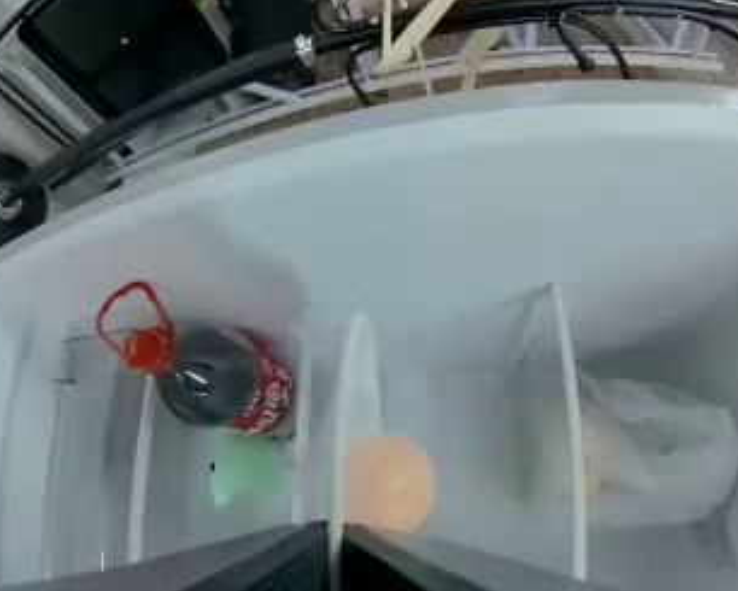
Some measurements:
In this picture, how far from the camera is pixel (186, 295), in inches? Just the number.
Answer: 12
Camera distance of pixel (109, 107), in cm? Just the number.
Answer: 85
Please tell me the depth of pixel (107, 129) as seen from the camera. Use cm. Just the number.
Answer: 65
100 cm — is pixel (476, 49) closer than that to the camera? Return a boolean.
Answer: true
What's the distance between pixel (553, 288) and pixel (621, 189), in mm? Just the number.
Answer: 111
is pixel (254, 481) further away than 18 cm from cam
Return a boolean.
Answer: true
